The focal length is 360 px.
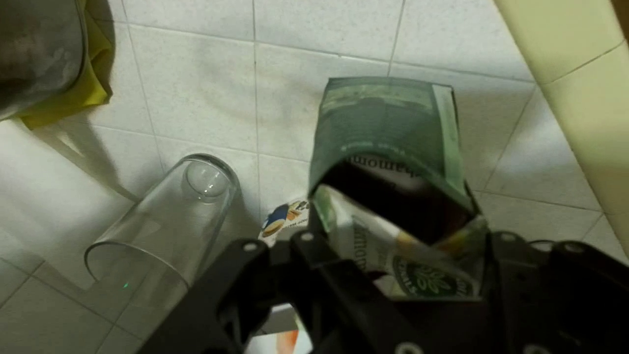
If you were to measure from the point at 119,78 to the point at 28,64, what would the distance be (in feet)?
0.279

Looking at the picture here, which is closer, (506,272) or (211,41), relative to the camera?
(506,272)

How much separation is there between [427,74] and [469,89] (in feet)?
0.113

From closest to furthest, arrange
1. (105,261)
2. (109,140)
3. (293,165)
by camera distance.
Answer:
1. (105,261)
2. (293,165)
3. (109,140)

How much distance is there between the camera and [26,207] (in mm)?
438

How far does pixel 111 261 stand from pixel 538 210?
374mm

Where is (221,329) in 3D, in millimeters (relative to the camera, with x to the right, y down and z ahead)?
(-23, 36, 86)

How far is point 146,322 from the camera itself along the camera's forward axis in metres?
0.474

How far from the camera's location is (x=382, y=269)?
0.150m

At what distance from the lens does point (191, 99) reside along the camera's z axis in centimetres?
33.0

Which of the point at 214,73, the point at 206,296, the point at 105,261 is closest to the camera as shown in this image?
the point at 206,296

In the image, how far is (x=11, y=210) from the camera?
43.3cm

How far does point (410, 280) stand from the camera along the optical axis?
14.7 cm

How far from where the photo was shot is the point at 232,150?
0.358m

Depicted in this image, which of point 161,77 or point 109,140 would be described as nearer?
point 161,77

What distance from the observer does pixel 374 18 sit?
25.8 cm

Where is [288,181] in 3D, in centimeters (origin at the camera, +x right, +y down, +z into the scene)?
(-2.9, 0.3, 36.9)

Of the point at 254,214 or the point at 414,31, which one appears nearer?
the point at 414,31

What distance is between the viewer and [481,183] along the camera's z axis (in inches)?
12.93

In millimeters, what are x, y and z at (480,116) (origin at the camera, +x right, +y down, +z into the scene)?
(130, -50, 289)

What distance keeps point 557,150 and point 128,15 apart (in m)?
0.367

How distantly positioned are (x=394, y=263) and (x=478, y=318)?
5.8 centimetres

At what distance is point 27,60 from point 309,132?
0.211 meters
